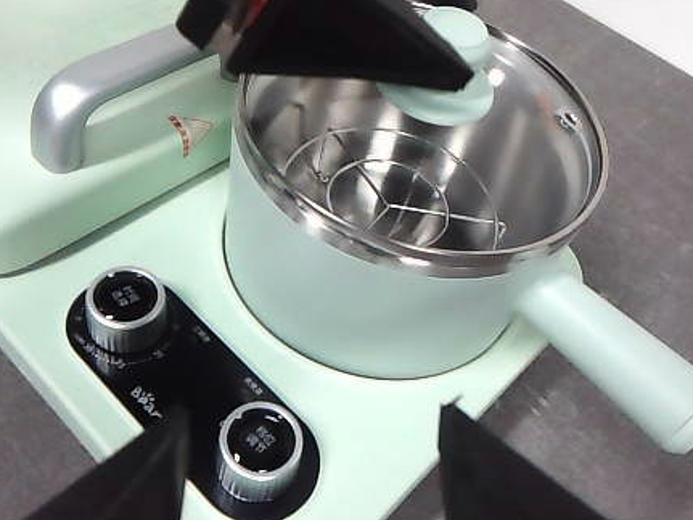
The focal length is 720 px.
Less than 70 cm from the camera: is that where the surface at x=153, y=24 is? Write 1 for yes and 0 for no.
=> 1
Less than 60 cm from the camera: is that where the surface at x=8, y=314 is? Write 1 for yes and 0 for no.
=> 1
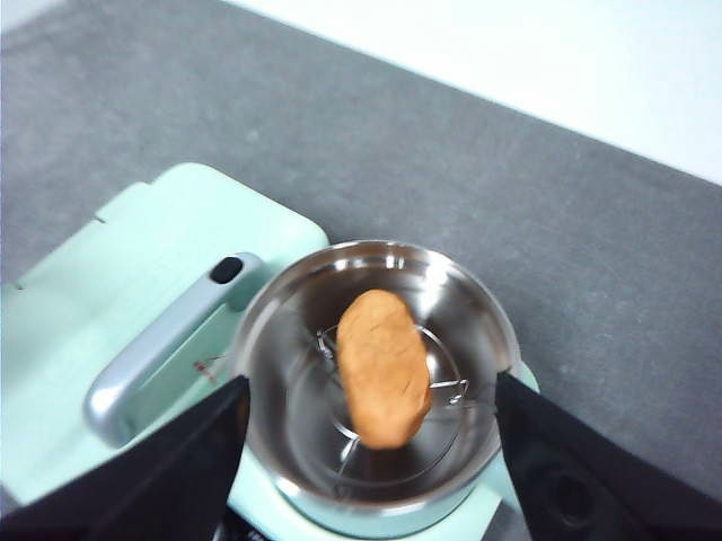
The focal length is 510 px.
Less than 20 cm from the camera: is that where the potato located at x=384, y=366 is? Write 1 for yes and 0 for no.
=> 0
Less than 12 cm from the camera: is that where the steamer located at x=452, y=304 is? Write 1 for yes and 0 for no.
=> 0
